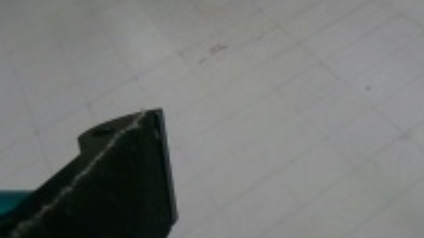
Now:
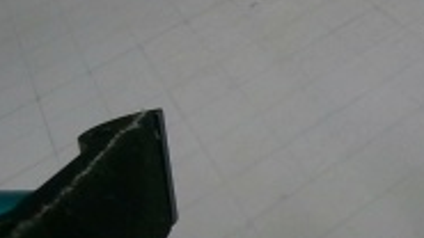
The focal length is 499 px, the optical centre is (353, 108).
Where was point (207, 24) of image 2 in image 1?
[156, 80]
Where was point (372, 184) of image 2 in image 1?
out of view
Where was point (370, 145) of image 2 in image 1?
[303, 209]
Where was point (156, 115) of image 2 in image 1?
on the gripper
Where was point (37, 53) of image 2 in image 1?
out of view
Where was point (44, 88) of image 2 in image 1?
out of view
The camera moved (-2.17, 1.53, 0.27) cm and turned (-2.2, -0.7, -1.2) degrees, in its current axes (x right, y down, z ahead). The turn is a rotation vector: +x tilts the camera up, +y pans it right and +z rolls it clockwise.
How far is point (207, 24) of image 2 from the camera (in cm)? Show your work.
In image 1: (156, 80)
Lens distortion: small
Corrected for the turn = (156, 80) rotated by (2.2, 0.7, 1.2) degrees = (163, 57)
Disparity in x = 163 - 207 = -44 px
Pixels from centre = 163 - 353 = -190 px
Depth = (focal length * move right - pixels from centre * move ahead) / disparity = (499 * (-2.17) - (-190) * 0.27) / (-44) = (-1082.83 - (-51.3)) / (-44) = -1031.53 / (-44) = 23.4 cm
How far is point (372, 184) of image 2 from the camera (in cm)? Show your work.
In image 1: out of view, so can't triangulate
Depth ≈ 16.1 cm
